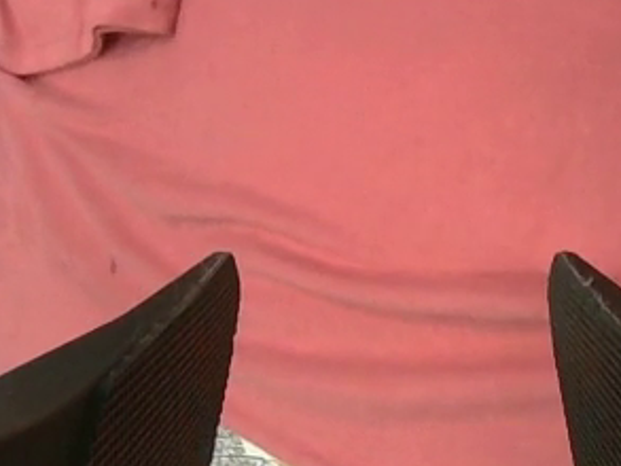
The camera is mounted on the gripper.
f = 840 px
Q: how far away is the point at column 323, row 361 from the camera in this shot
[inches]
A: Around 13.8 inches.
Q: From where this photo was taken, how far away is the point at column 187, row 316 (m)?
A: Around 0.116 metres.
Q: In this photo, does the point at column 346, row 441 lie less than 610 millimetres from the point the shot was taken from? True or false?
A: True.
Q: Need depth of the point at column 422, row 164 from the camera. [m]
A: Around 0.306 metres.
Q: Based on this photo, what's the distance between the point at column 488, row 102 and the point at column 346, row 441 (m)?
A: Around 0.150 metres.
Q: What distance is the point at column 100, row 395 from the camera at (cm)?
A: Around 8.8 centimetres.
